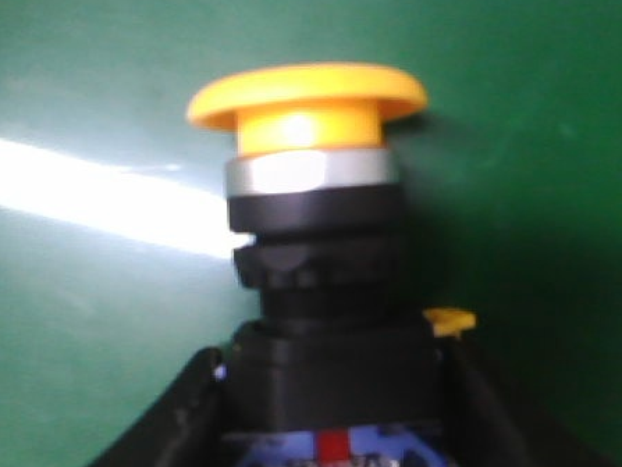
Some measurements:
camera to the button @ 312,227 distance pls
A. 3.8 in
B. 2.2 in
A. 3.8 in
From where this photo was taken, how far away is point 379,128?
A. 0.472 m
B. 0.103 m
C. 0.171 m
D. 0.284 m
B. 0.103 m
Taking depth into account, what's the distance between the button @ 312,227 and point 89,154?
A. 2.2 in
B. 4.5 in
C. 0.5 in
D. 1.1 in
A. 2.2 in
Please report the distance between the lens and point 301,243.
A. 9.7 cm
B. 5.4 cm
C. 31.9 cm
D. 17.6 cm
A. 9.7 cm
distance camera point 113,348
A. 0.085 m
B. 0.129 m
B. 0.129 m
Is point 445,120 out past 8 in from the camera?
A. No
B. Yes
A. No
